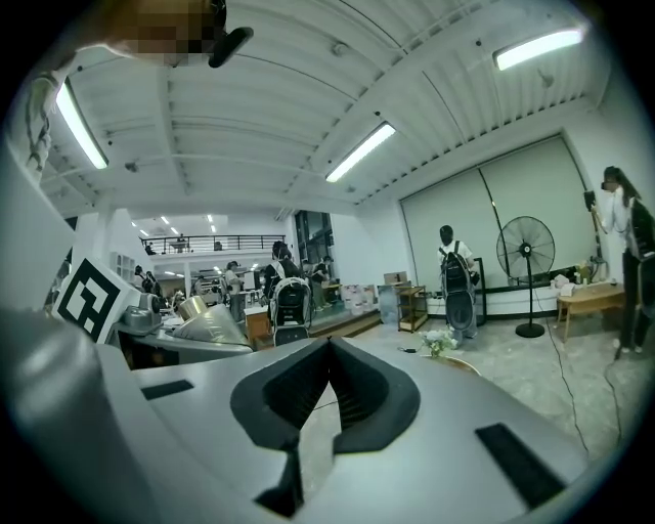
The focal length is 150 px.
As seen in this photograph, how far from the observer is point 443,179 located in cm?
235.3

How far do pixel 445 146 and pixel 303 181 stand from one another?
2.510 metres

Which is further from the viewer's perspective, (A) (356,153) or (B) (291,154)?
(B) (291,154)

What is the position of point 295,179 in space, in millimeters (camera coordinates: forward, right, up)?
(2535, -599, 1459)

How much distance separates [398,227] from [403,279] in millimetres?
1109

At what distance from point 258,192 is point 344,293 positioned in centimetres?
287.5

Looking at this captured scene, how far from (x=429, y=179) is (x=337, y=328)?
331.1 centimetres

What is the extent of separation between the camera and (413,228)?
301.5 cm

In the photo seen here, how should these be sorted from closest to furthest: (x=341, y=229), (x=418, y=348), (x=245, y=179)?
(x=418, y=348)
(x=245, y=179)
(x=341, y=229)

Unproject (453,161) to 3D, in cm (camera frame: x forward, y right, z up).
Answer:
(197.8, 217.0, 174.9)

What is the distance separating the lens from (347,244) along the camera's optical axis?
176.29 inches

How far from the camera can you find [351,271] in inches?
174.05

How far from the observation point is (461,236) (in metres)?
2.259

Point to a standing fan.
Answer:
(526, 250)

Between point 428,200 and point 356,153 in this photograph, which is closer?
point 356,153

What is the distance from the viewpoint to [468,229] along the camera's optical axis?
84.27 inches

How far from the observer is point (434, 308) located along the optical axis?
2.546 meters

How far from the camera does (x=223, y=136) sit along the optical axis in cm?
133.0
